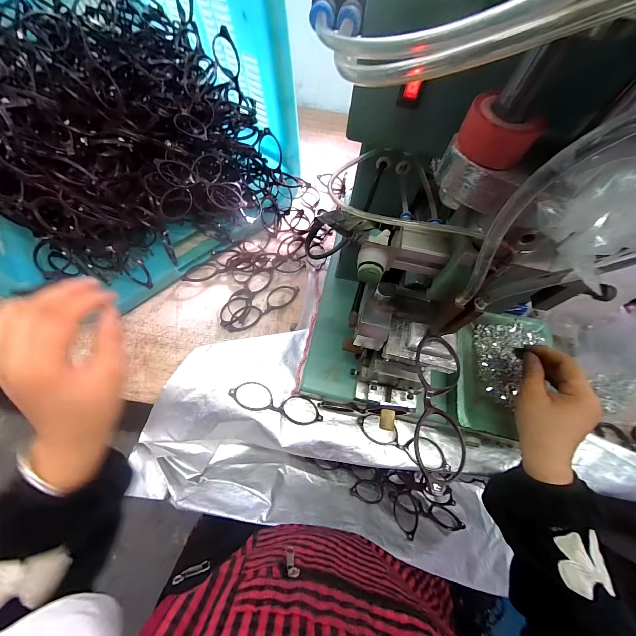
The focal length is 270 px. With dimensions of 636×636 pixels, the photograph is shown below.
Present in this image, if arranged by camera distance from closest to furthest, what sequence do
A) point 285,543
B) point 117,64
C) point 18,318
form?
point 18,318
point 285,543
point 117,64

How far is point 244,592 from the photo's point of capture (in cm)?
22.0

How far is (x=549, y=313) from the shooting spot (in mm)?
714

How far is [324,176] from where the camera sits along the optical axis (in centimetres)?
69.6

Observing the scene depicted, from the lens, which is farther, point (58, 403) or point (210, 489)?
point (210, 489)

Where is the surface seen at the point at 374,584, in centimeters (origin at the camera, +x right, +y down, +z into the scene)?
(5.5, 25.8, 26.4)

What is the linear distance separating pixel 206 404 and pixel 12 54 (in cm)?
57.2

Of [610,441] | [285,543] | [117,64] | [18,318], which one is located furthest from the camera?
[117,64]

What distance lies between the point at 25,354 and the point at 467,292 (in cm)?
33.6

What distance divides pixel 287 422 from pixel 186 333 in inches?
9.82

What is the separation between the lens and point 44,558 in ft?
0.769

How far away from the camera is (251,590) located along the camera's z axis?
0.223 meters

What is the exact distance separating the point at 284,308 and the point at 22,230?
472 mm

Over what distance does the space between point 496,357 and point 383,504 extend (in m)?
0.323

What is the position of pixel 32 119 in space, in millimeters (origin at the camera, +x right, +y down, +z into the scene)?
(-408, -284, 388)

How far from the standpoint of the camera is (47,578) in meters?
0.234

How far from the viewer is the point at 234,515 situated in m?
0.381

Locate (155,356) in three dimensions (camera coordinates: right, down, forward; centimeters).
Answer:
(-28.9, 6.9, 48.2)

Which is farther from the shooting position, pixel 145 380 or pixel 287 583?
pixel 145 380

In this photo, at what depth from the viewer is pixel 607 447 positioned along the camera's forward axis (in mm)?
396

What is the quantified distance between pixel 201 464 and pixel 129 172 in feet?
1.718

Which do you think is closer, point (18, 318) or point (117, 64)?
point (18, 318)

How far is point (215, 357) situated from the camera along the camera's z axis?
443 mm
